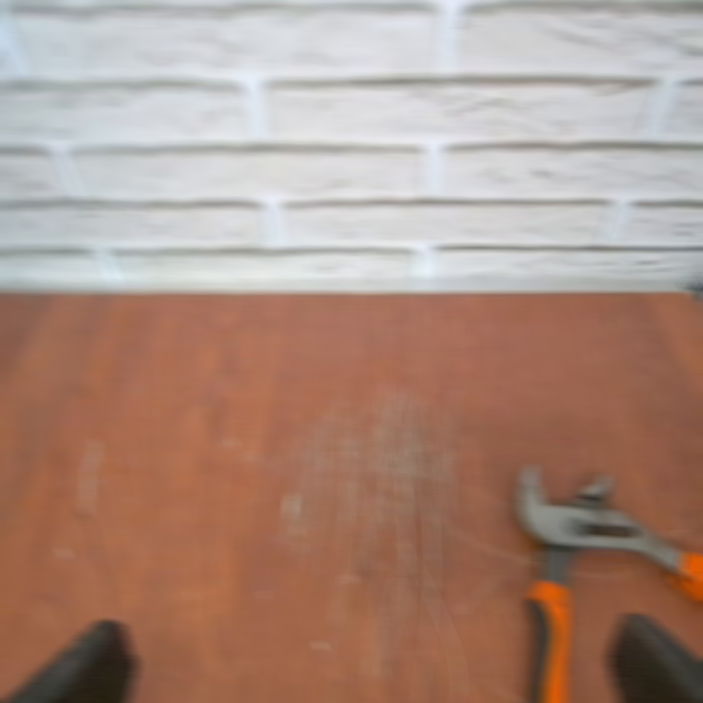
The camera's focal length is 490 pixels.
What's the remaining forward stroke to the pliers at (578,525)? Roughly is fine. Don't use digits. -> sixteen centimetres
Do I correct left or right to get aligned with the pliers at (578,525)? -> right
